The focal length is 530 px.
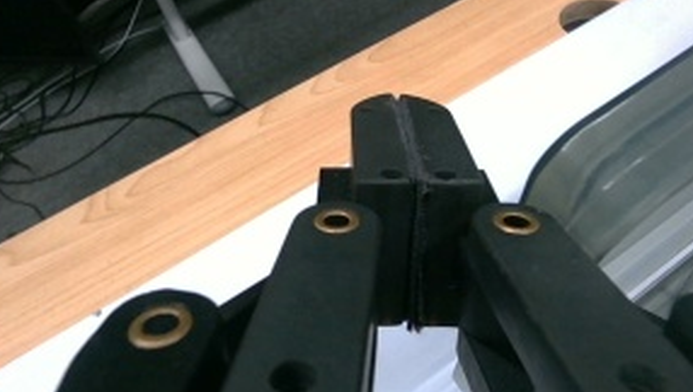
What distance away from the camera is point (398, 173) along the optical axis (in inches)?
3.46

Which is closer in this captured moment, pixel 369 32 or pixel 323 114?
pixel 323 114

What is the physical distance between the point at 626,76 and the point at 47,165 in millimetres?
1401

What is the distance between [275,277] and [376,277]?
0.043ft

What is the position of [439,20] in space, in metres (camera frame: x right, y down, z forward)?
(0.069, -0.130, 0.379)

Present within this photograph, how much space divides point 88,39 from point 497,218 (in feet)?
5.21

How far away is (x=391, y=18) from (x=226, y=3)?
0.56 meters

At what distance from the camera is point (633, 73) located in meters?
0.29

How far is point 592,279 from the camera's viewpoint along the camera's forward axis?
0.07 meters

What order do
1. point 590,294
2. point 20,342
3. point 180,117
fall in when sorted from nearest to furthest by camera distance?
point 590,294, point 20,342, point 180,117

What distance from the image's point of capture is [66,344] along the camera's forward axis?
0.25m

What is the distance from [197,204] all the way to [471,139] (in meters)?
0.16

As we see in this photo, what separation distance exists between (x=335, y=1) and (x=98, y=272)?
4.689 ft

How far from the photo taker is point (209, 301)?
0.07 metres

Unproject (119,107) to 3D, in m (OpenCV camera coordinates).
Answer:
(-0.619, -0.243, 1.440)

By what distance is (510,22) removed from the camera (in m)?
0.36

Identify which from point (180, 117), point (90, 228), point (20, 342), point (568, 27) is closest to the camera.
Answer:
point (20, 342)

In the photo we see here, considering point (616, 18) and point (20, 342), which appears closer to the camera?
point (20, 342)

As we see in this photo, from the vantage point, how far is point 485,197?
0.09 m

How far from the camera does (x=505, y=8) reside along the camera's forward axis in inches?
14.68

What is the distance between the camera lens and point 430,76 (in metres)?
0.34

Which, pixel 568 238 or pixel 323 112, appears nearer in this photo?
pixel 568 238

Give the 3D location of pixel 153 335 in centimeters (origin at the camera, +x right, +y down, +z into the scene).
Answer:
(-2.2, 1.6, 6.2)
